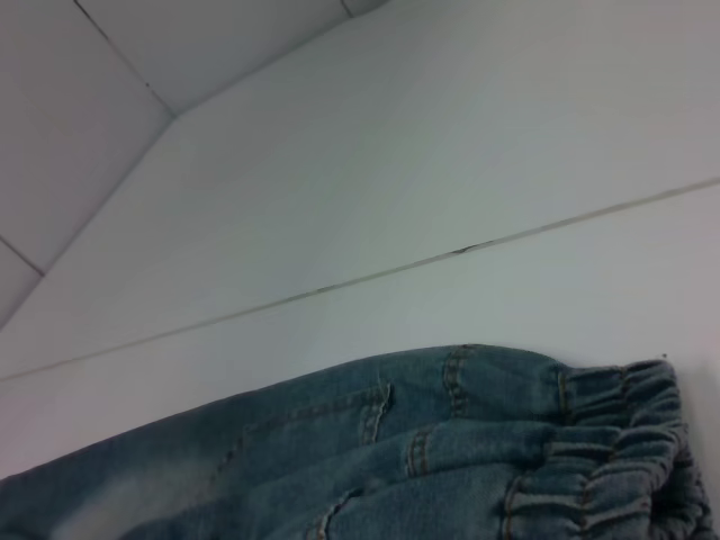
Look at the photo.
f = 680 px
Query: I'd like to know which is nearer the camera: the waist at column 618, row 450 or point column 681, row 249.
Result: the waist at column 618, row 450
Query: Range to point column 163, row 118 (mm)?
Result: about 1162 millimeters
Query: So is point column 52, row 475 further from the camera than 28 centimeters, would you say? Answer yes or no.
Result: yes
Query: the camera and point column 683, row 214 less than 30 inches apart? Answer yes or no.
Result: yes
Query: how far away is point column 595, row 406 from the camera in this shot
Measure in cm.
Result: about 26.3 centimeters
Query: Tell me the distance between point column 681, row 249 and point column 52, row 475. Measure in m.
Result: about 0.452 meters
